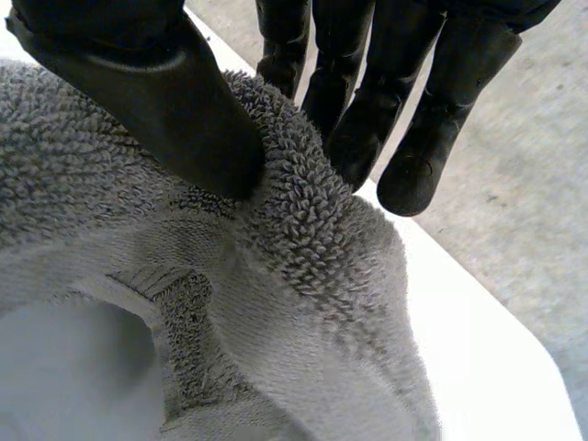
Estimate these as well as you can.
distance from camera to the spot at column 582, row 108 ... 0.460 metres.
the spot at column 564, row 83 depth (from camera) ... 0.461 metres.
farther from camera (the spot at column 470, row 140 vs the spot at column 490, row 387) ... The spot at column 470, row 140.
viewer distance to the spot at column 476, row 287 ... 0.549 metres.
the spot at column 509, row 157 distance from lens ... 0.510 metres.
